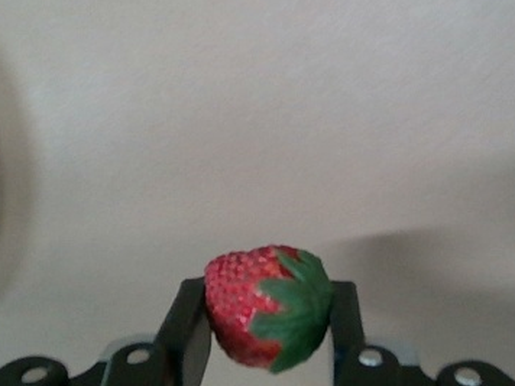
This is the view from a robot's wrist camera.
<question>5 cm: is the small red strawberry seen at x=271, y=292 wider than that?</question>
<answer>No.</answer>
